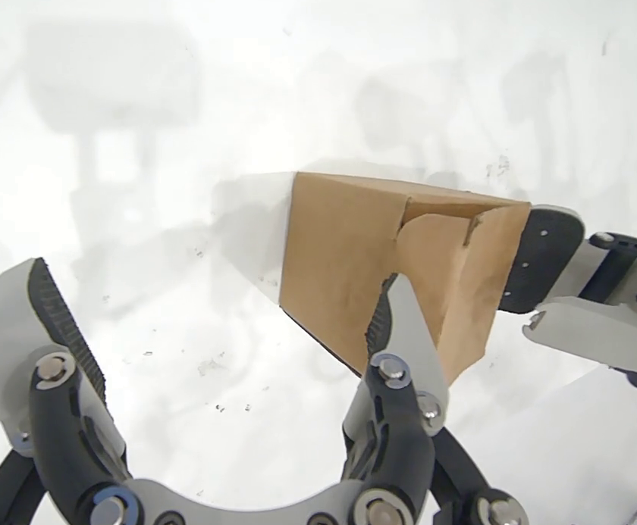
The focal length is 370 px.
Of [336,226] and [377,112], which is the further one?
[377,112]

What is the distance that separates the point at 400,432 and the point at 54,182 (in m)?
0.17

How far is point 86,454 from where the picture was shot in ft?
0.20

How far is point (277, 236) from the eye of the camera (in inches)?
8.34

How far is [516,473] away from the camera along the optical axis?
265.2 centimetres

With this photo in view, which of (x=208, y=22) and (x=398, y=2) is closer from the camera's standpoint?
(x=208, y=22)

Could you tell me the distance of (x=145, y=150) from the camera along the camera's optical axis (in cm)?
16.0

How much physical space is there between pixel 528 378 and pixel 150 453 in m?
0.39

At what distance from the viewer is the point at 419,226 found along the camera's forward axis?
0.14m

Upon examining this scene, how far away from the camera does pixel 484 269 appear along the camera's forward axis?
0.525ft

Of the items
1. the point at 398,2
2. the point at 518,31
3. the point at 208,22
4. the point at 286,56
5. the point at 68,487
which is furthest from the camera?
the point at 518,31

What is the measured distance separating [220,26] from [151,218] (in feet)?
0.31

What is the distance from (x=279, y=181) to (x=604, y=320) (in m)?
0.15

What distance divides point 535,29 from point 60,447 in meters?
0.34

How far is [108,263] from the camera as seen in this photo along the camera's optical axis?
165mm

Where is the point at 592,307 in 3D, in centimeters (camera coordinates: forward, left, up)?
(15.9, -10.7, -1.8)

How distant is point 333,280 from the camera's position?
0.598 ft

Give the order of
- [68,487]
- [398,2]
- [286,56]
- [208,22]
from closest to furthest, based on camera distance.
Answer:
1. [68,487]
2. [208,22]
3. [286,56]
4. [398,2]

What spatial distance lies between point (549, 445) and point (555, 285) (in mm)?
3249

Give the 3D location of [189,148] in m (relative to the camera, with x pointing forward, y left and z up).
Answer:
(0.171, 0.062, 0.056)

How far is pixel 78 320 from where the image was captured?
164mm

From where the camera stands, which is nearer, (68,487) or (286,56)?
(68,487)

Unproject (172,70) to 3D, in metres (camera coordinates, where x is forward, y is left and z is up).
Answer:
(0.157, 0.065, 0.088)
